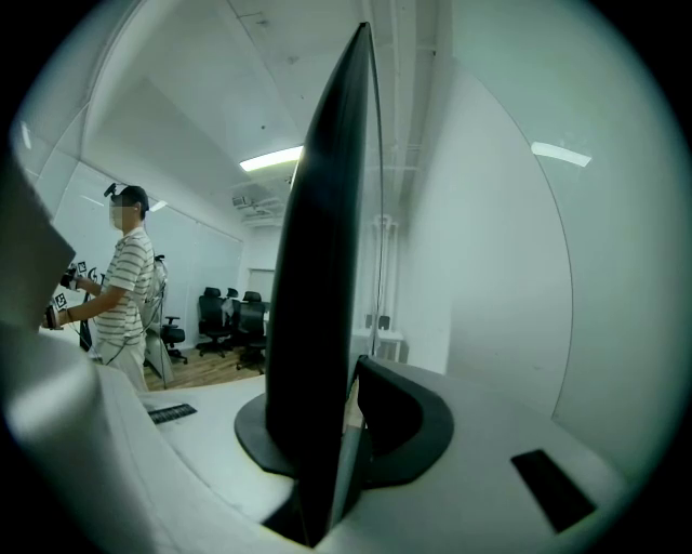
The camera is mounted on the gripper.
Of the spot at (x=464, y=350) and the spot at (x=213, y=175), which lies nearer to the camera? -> The spot at (x=464, y=350)
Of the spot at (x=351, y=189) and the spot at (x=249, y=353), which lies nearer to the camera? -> The spot at (x=351, y=189)
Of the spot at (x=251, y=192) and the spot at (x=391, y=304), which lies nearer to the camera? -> The spot at (x=391, y=304)
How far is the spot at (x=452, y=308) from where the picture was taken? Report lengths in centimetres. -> 108 centimetres
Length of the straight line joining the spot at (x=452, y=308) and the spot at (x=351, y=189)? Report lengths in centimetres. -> 131 centimetres
